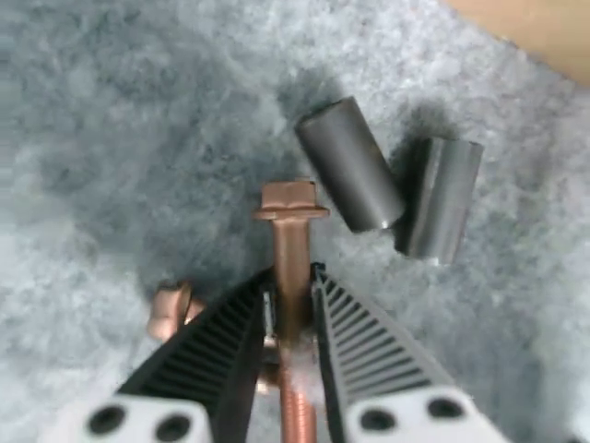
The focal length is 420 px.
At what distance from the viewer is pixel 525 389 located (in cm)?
15.4

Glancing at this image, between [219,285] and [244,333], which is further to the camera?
[219,285]

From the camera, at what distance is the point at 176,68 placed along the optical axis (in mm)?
115

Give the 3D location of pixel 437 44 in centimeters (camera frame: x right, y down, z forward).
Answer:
(4.2, -5.3, 12.5)

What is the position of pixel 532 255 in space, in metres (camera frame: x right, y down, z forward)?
(0.081, 0.012, 0.144)

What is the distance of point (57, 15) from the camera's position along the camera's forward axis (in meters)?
0.108

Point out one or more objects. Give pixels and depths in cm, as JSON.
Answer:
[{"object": "copper bolt", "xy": [292, 236], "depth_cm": 11.5}, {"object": "carpet", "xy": [111, 111], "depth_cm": 11.5}]

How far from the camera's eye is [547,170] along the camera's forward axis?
139 mm

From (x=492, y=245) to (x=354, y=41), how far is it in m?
0.081

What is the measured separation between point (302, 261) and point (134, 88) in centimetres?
6.7

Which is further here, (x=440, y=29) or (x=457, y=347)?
(x=457, y=347)

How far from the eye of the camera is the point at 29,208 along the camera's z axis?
4.59 inches

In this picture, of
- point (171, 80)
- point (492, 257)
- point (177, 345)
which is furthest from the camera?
point (492, 257)

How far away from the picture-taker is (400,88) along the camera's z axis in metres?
0.126

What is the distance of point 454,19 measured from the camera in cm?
12.4

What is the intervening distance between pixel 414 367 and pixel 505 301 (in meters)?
0.078

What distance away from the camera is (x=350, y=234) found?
133 millimetres

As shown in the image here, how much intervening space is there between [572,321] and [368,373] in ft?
0.355
